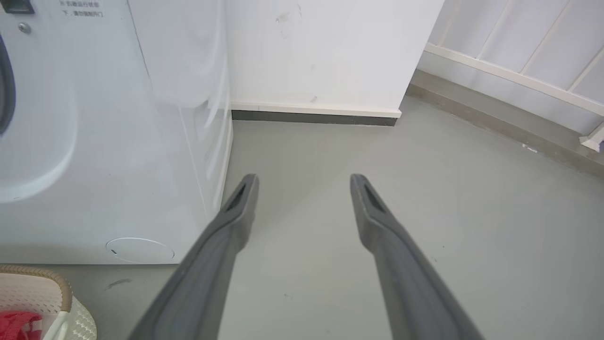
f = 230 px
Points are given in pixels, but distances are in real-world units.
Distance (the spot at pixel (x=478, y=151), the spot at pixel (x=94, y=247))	125.0 centimeters.
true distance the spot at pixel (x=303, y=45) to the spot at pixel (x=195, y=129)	56.2 centimeters.
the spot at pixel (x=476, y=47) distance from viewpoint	119.4 centimeters.
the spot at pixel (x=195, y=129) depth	37.5 centimeters.
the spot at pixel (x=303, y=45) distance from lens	78.0 centimeters.
